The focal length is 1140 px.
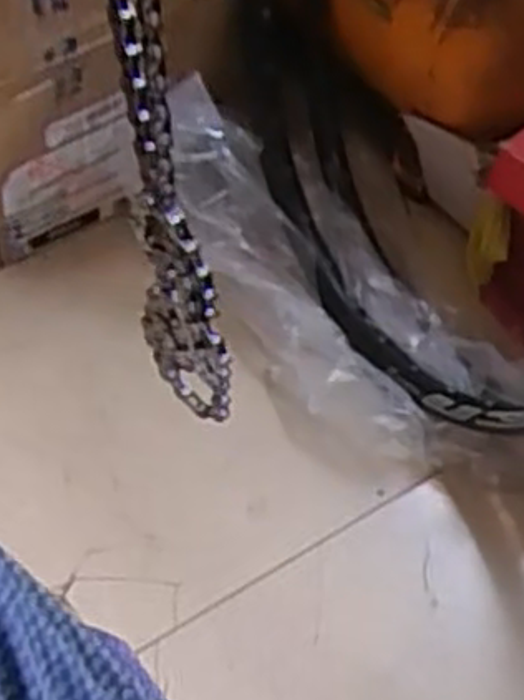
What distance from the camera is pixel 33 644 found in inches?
12.27

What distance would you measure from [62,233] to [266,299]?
0.247 meters

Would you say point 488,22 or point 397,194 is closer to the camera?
point 488,22

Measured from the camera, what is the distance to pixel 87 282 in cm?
124.5

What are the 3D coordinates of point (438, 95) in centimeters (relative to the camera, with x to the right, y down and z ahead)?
(17.0, -24.3, 110.1)

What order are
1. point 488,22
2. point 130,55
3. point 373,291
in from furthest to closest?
point 373,291 > point 488,22 > point 130,55

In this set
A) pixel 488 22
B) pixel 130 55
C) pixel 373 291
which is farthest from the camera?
pixel 373 291

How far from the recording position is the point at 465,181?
116.3cm

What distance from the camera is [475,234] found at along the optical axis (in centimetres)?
117.6

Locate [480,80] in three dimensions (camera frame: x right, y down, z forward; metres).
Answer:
(0.206, -0.254, 1.085)

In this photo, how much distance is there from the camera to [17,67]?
1.008m

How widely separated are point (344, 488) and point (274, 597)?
0.138 m

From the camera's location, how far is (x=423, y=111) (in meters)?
1.131

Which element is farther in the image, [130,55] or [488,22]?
[488,22]

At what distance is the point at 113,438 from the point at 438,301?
0.365 m

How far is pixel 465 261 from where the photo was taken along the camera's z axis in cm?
120.9

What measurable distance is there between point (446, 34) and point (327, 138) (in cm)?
22.9

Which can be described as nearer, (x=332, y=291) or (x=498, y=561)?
(x=498, y=561)

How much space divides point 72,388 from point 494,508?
1.390 feet

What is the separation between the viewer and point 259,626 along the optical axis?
979 mm

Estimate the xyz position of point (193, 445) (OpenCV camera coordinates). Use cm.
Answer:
(-6.5, 9.2, 109.7)

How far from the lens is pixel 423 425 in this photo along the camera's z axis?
1.079 meters

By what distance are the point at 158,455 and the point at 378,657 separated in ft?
0.933
